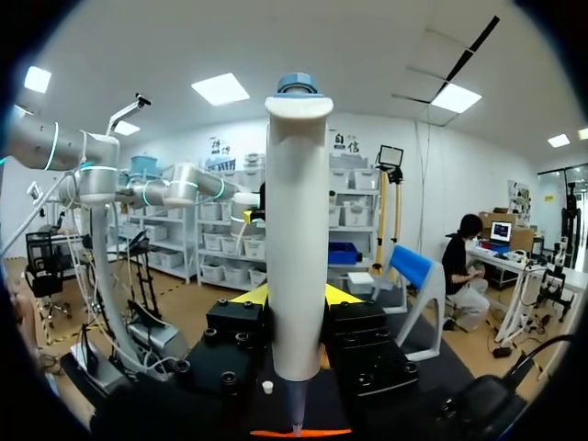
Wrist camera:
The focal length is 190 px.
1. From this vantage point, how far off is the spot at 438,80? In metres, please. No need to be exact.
Close to 1.34 metres.
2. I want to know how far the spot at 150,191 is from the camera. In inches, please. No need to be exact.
The spot at 150,191 sits about 26 inches away.
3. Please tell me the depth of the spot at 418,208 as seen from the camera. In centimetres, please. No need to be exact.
Somewhere near 246 centimetres.
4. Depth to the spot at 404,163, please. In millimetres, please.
I'd say 2494 millimetres.
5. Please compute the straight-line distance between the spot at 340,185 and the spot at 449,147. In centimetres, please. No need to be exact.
The distance is about 220 centimetres.
